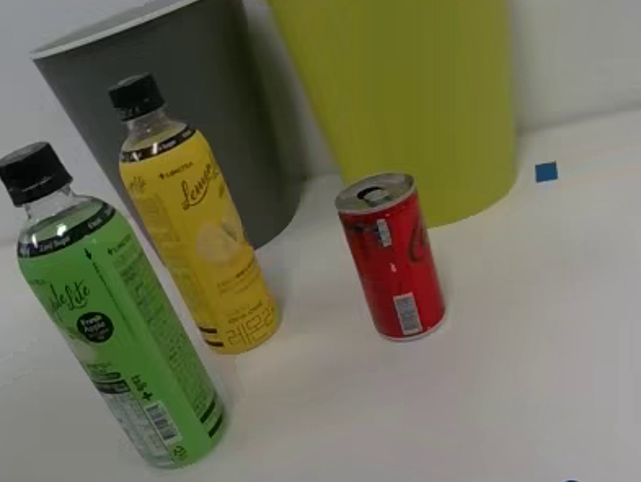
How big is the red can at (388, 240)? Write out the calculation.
Physical size ≈ 11.3 cm
Opposite edges: (370, 176), (416, 336)
Size in pixels = √((416 − 370)² + (336 − 176)²) = 166 px
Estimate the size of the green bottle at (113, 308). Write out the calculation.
Physical size ≈ 20.6 cm
Opposite edges: (13, 153), (206, 452)
Size in pixels = √((206 − 13)² + (452 − 153)²) = 356 px
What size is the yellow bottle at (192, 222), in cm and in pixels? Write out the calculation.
Physical size ≈ 20.5 cm
Opposite edges: (128, 79), (248, 348)
Size in pixels = √((248 − 128)² + (348 − 79)²) = 295 px
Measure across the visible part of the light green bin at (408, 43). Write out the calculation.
Physical size ≈ 16.7 cm
Opposite edges: (313, 106), (509, 40)
Size in pixels = √((509 − 313)² + (106 − 40)²) = 207 px
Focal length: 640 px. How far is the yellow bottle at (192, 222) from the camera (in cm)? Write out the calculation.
Depth = focal length × physical size / size in pixels = 640 × 20.5 / 295 = 44.5 cm
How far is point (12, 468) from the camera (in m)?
0.465
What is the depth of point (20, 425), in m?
0.505
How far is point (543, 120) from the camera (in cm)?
66.7
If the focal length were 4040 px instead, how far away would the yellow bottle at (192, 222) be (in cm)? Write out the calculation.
Depth = focal length × physical size / size in pixels = 4040 × 20.5 / 295 = 280.7 cm
